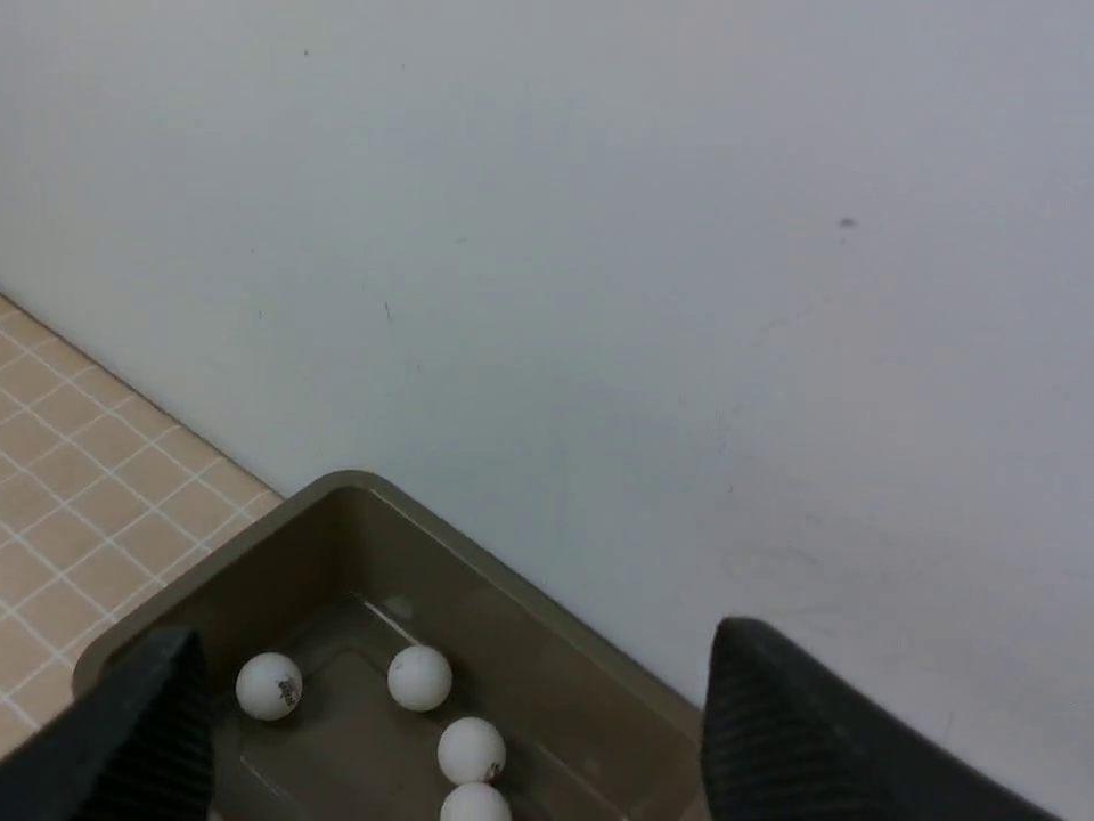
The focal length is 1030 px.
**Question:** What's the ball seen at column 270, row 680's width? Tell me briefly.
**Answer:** Somewhere near 1.6 inches.

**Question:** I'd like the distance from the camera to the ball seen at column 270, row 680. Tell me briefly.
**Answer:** Roughly 24.2 inches from the viewpoint.

